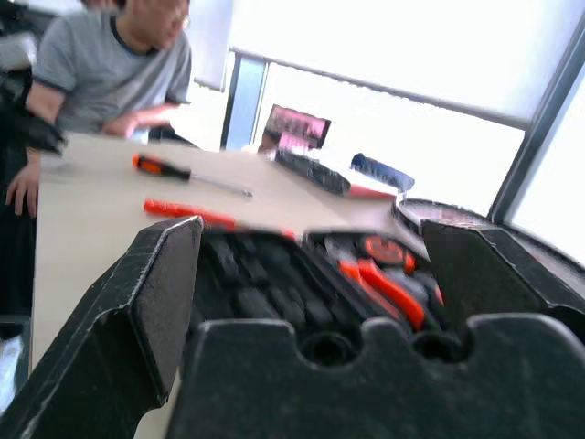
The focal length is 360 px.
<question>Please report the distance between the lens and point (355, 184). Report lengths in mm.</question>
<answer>633 millimetres</answer>
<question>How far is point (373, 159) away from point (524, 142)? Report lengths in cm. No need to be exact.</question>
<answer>29 centimetres</answer>
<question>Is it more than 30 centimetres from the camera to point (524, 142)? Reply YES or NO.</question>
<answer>YES</answer>
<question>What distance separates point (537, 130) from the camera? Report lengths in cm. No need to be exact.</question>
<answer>69 centimetres</answer>
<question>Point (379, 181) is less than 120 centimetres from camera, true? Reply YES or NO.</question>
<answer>YES</answer>
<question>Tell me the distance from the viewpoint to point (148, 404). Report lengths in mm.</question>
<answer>68 millimetres</answer>
